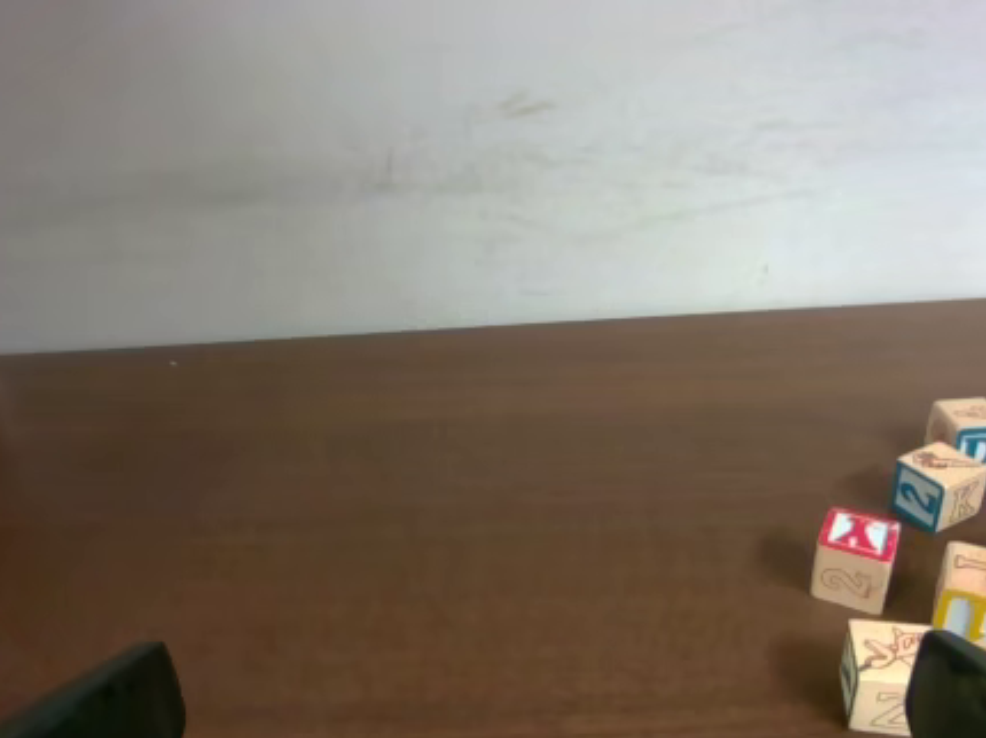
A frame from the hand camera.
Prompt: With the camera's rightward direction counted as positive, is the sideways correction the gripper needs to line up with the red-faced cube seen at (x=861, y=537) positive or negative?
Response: positive

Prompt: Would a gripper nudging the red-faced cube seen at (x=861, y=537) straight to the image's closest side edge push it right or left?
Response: right

